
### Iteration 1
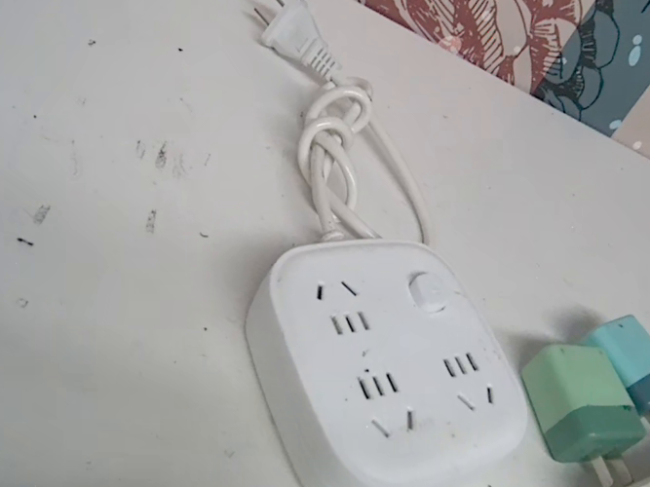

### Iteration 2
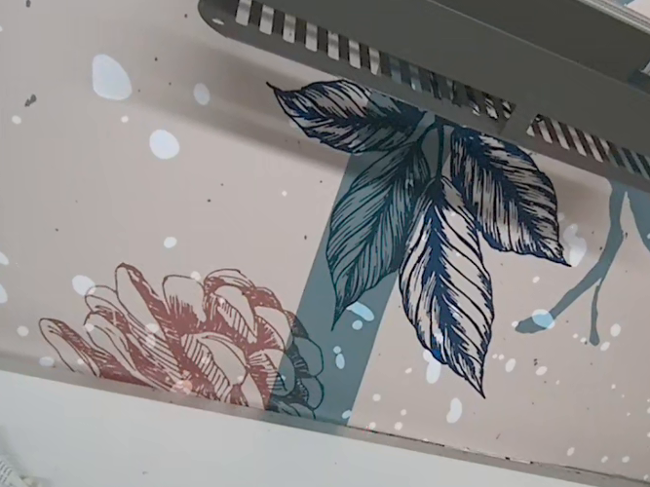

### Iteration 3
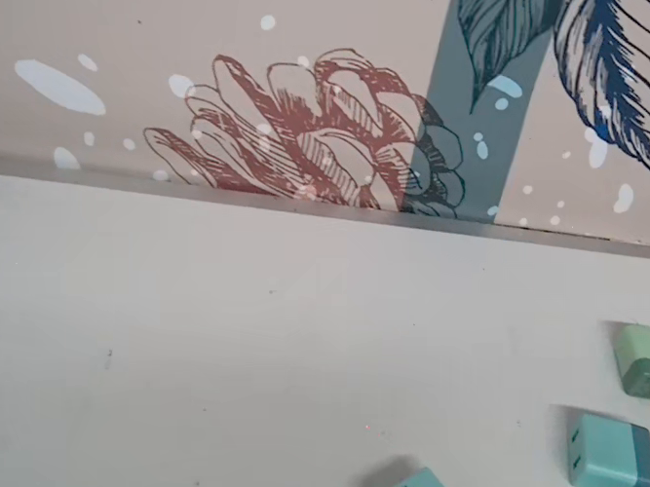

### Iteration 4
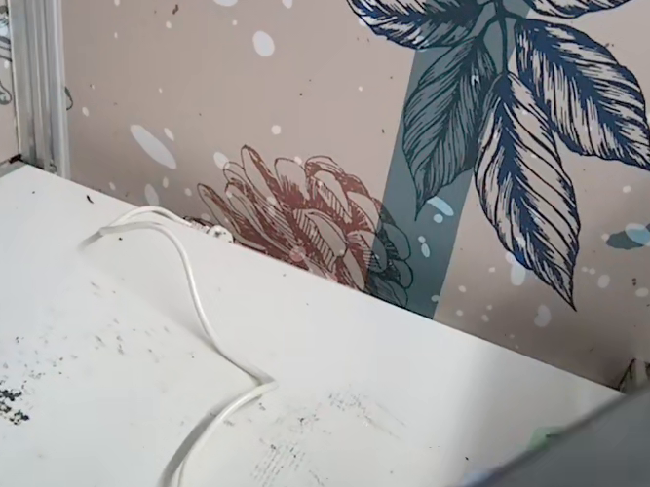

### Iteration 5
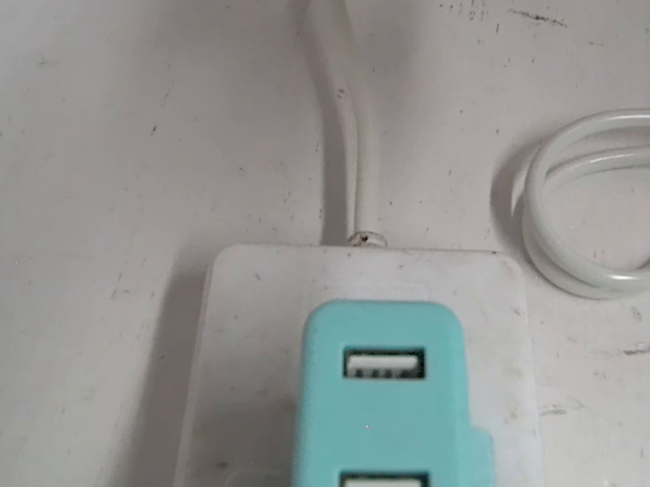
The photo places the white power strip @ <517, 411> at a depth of 0.142 meters.
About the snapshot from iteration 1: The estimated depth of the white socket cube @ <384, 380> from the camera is 0.235 meters.
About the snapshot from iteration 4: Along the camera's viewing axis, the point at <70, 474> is 0.458 meters out.
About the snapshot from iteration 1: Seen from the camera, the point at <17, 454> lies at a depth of 0.199 meters.
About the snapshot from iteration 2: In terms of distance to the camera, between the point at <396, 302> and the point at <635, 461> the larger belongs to the point at <635, 461>.
